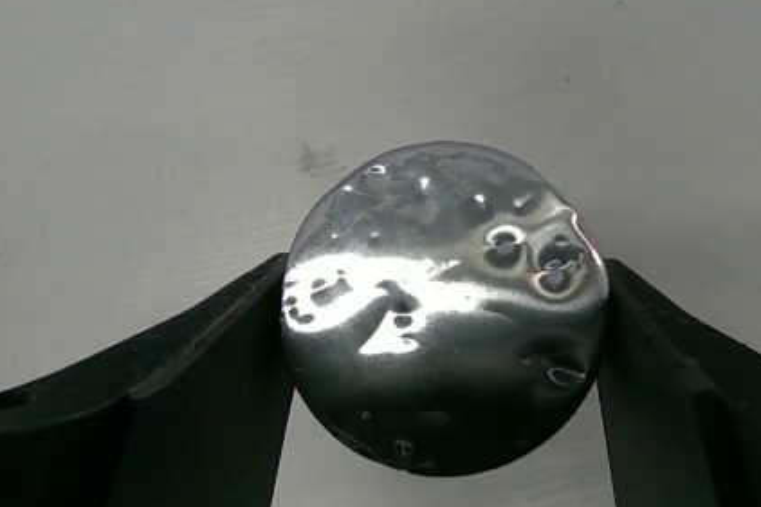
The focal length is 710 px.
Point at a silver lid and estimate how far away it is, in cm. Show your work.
Position in the image: (444, 287)
Edges: (444, 143), (444, 473)
Apparent size = 473 - 143 = 330 px
Real size ≈ 5.8 cm
Distance = focal length × real size / apparent size = 710 × 5.8 / 330 = 12.5 cm
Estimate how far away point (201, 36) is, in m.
0.296
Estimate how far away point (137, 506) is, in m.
0.077
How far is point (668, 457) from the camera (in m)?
0.089
